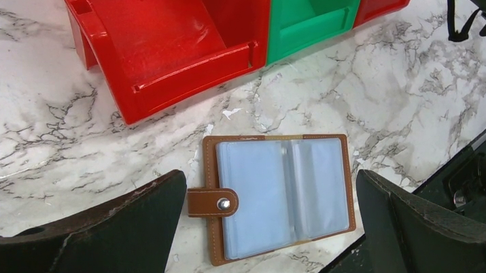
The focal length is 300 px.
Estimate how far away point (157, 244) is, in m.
0.11
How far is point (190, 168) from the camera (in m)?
0.24
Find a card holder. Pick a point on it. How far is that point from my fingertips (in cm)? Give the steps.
Where the fingertips would meet: pixel (271, 176), depth: about 14.9 cm
Card holder: pixel (280, 174), depth: about 26.6 cm
Forward = object depth - fingertip depth = 26.6 - 14.9 = 11.7 cm
Right of the fingertips: about 0.2 cm
Down from the fingertips: about 1.3 cm
Total distance = sqrt(forward^2 + right^2 + down^2) = sqrt(11.7^2 + 0.2^2 + 1.3^2) = 11.8 cm
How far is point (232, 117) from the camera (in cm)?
26.2
